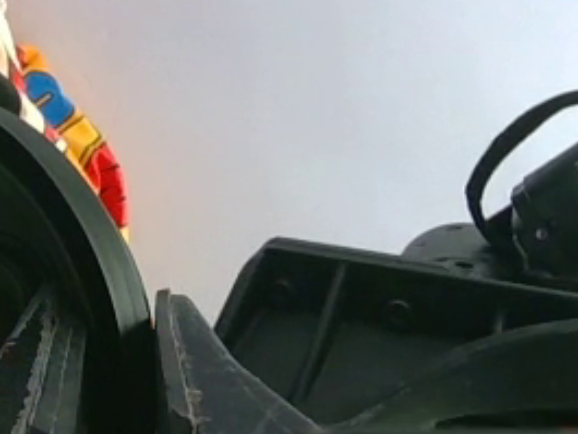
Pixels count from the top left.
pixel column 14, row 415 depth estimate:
3.3 in.
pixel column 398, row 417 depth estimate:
7.6 in.
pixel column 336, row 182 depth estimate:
33.4 in.
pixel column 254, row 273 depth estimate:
8.9 in.
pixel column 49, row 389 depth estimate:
3.7 in.
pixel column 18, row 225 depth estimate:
5.6 in.
